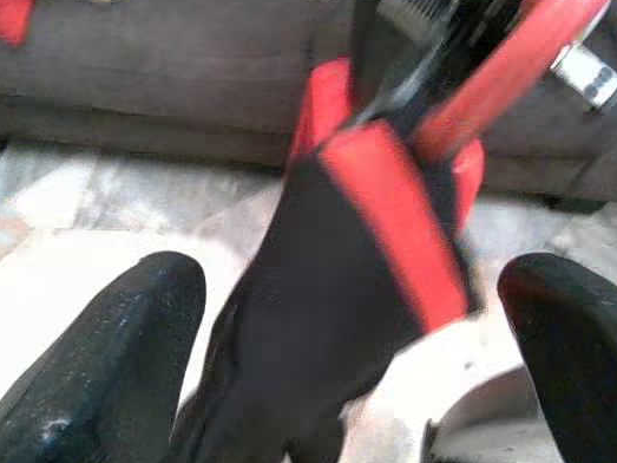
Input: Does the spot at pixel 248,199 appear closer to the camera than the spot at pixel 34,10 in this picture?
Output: Nope
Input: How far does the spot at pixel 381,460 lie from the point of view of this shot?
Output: 811 mm
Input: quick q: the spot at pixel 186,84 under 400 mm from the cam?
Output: Nope
